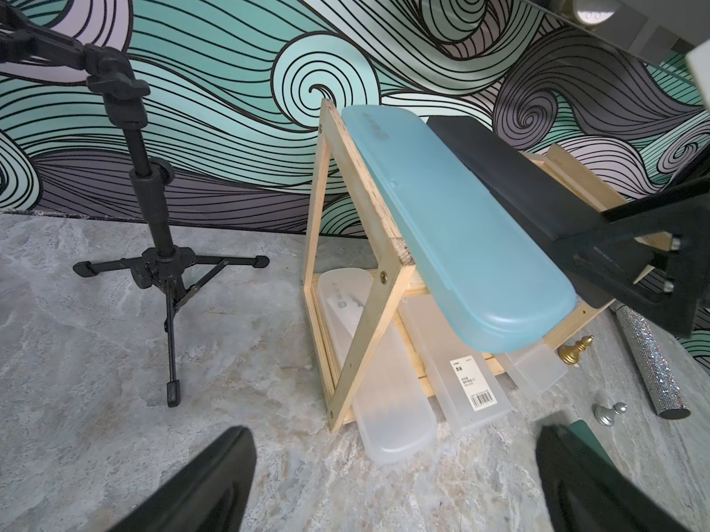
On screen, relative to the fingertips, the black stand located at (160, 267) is higher.
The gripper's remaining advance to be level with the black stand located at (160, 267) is 19 centimetres.
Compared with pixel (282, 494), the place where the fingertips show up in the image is higher.
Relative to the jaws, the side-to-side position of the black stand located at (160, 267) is 22 centimetres left.
